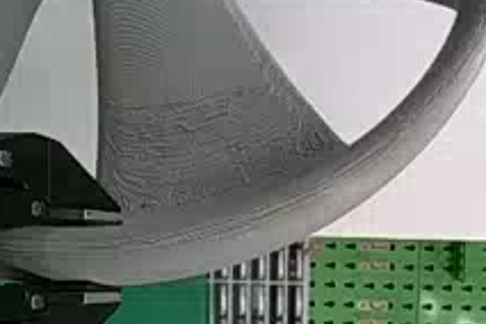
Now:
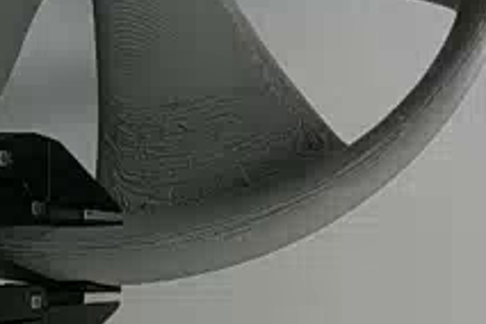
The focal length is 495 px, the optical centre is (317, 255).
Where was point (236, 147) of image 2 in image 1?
moved
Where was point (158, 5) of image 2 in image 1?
moved
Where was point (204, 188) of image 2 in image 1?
moved
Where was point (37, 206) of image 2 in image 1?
on the gripper
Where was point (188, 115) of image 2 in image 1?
moved
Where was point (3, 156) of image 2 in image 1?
on the gripper
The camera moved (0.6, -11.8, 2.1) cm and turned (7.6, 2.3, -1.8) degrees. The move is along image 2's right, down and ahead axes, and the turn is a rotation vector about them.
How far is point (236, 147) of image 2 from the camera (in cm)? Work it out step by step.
Match in image 1: it moved, so can't triangulate
Depth: about 15.2 cm
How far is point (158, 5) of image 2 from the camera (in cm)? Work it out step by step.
Match in image 1: it moved, so can't triangulate
Depth: about 14.7 cm
